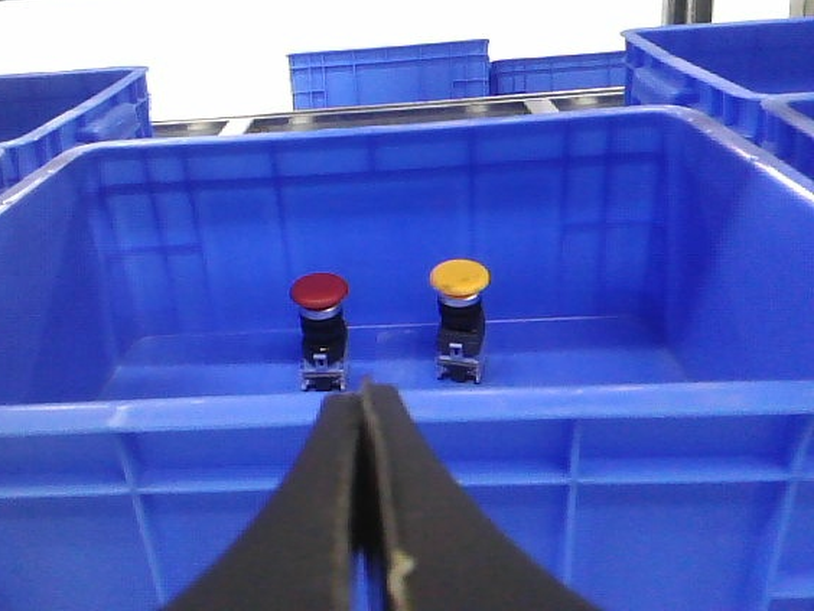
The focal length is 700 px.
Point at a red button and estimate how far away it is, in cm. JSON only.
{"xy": [319, 293], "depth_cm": 44.7}
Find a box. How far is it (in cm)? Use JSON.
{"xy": [497, 445], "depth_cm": 21.2}
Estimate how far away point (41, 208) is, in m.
0.43
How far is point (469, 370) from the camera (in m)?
0.47
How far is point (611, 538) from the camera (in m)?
0.23
